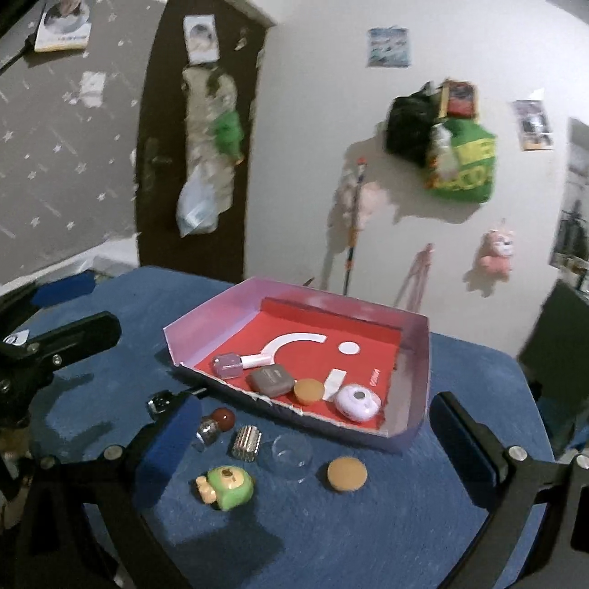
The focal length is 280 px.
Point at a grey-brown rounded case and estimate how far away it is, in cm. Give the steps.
Pixel: (271, 379)
Edges: (252, 387), (290, 375)
Span in pixels = √((290 − 252)² + (387 − 375)²) = 40 px
True span ≈ 4.9 cm
Depth = focal length × true span / span in pixels = 280 × 4.9 / 40 = 34.3 cm
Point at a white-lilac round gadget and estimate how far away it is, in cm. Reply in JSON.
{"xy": [358, 401], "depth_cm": 30.1}
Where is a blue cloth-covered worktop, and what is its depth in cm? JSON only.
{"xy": [359, 535], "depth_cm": 18.0}
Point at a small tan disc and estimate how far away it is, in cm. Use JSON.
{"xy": [308, 390], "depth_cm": 32.4}
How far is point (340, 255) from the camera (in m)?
1.492
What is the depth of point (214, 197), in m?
1.078
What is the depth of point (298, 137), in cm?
127.7
